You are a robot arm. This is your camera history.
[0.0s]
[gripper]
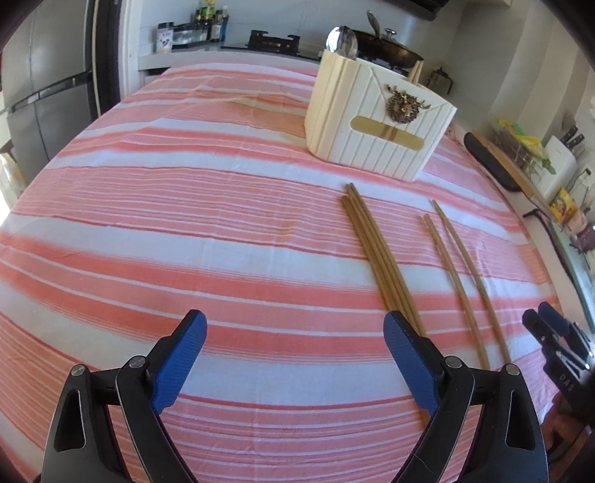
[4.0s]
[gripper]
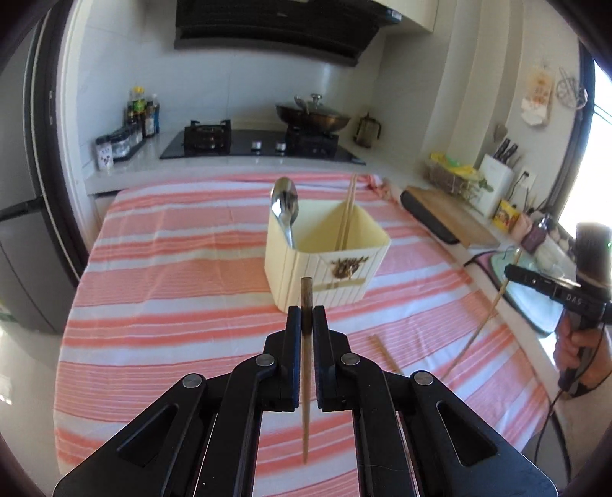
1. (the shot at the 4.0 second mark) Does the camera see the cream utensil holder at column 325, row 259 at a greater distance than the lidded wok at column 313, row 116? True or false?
False.
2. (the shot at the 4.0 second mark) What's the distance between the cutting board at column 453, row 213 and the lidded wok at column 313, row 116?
About 58.7 centimetres.
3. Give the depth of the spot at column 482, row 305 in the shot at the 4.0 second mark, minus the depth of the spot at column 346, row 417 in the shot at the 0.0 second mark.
32.2 centimetres.
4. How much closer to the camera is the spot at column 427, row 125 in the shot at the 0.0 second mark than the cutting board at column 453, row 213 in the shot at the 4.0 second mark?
41.6 centimetres.
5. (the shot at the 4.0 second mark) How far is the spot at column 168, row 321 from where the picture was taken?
About 29.4 centimetres.
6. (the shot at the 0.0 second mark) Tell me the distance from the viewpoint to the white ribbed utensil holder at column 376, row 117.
About 21.9 centimetres.
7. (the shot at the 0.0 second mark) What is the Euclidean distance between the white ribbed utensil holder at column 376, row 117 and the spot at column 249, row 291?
About 21.4 centimetres.
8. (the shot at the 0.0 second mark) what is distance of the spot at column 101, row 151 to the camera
About 20.1 centimetres.
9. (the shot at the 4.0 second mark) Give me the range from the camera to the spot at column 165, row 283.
About 34.1 centimetres.
